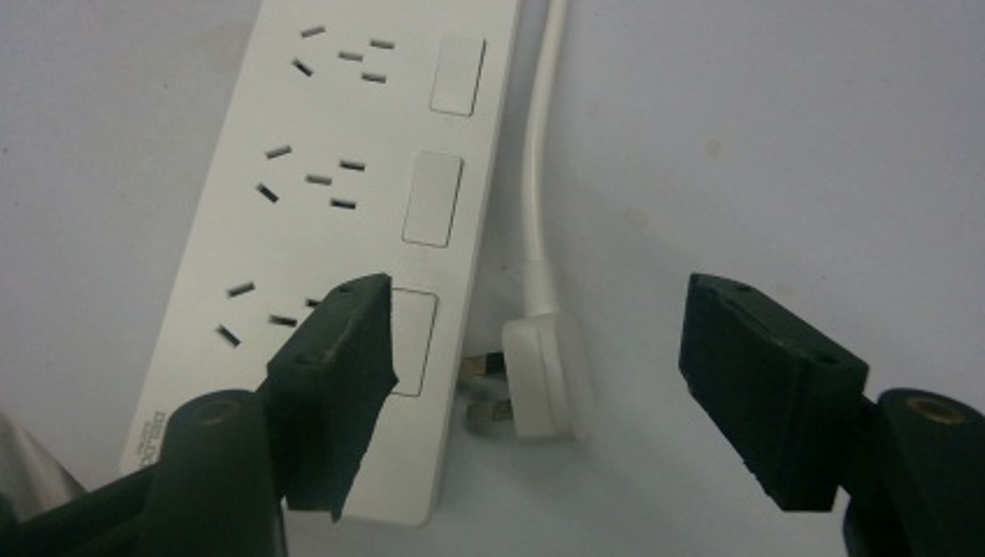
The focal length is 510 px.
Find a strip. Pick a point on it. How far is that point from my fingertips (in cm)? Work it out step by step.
Where the fingertips would meet: at (531, 307), depth ≈ 11.2 cm
Strip: at (338, 175), depth ≈ 15.6 cm
Forward = object depth - fingertip depth = 15.6 - 11.2 = 4.4 cm
Right of the fingertips ≈ -5.6 cm
Down from the fingertips ≈ -3.8 cm
Total distance = √(forward² + right² + down²) = √(4.4² + (-5.6)² + (-3.8)²) = 8.1 cm
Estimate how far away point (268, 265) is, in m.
0.15
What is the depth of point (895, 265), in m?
0.18
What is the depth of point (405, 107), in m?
0.16
